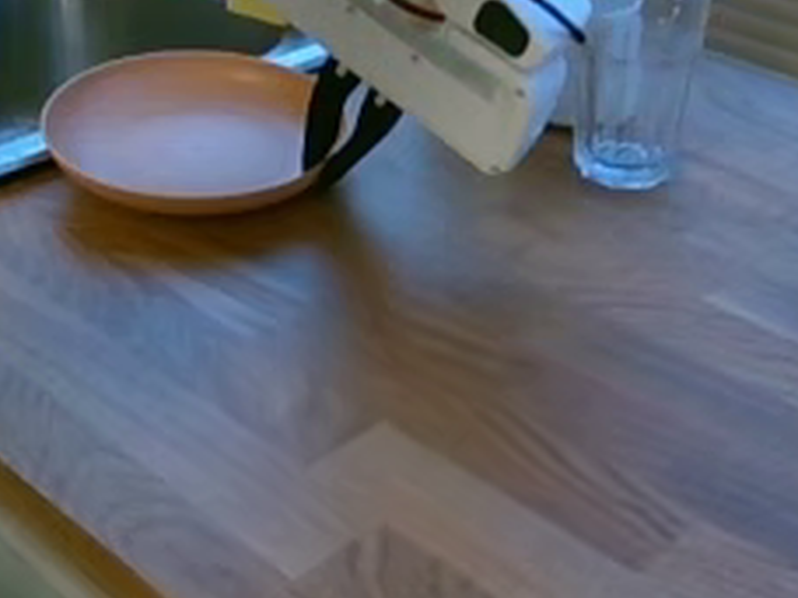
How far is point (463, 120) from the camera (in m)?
0.750
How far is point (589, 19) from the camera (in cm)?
72.3
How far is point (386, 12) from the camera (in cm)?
74.4
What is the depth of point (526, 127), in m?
0.726
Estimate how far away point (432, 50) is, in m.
0.741
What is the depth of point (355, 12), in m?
0.751
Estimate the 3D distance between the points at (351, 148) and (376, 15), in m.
0.092
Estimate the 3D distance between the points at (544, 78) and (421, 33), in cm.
7.3
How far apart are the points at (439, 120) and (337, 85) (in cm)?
7.0
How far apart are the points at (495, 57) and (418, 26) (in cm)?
5.3
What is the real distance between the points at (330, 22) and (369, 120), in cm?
6.2
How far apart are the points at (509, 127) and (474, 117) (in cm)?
2.2
